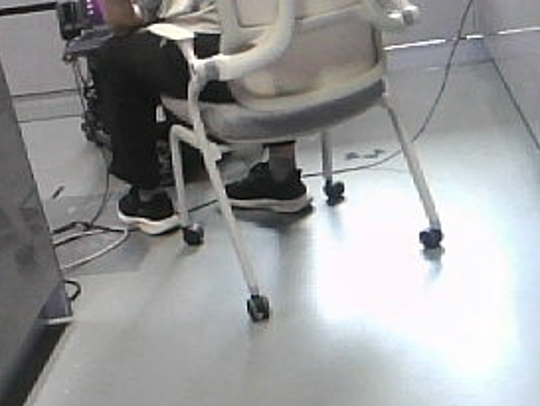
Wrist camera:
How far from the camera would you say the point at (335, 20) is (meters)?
About 2.11 metres.

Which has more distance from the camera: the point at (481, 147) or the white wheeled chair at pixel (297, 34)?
the point at (481, 147)

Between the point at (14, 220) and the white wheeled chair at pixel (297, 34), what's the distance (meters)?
That's roughly 0.72 metres.

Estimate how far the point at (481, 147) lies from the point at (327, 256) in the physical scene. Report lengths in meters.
0.80 metres or so.

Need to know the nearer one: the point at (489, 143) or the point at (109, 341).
The point at (109, 341), it seems.

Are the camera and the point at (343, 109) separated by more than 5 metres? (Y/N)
N.

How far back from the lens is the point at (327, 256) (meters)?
2.47 metres.

